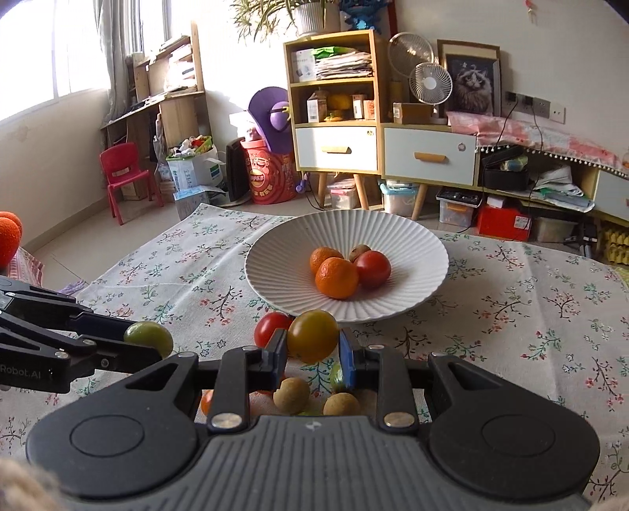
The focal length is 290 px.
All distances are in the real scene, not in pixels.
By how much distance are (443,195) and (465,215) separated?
0.125 meters

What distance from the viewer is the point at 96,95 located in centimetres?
158.6

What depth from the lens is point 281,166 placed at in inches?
54.17

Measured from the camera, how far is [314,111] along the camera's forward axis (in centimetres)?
109.7

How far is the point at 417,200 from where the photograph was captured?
1123 millimetres

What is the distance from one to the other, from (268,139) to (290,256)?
1.104 meters

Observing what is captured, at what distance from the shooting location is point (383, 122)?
1.020m

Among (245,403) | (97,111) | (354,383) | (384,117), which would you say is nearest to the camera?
(245,403)

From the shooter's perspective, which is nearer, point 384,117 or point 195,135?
point 384,117

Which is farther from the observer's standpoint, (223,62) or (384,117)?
(223,62)

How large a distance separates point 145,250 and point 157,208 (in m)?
1.507

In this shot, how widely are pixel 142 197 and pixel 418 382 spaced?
2.366m

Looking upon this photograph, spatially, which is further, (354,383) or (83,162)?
(83,162)

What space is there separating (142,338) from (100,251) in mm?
1512

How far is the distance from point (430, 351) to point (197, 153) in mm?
1608

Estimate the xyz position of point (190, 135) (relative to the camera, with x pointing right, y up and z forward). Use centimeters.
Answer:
(-79.0, 86.1, 165.5)

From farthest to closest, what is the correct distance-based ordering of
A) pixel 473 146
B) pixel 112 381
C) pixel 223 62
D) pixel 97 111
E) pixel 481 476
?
pixel 97 111 → pixel 223 62 → pixel 473 146 → pixel 112 381 → pixel 481 476

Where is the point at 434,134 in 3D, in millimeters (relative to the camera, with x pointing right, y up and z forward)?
(445, 481, 916)

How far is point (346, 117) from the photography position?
1.164 m

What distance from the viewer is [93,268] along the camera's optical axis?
1.109 meters

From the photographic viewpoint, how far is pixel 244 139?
1.407 meters

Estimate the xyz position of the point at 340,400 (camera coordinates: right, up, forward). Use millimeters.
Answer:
(18, -85, 174)

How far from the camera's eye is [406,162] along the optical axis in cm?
102.9
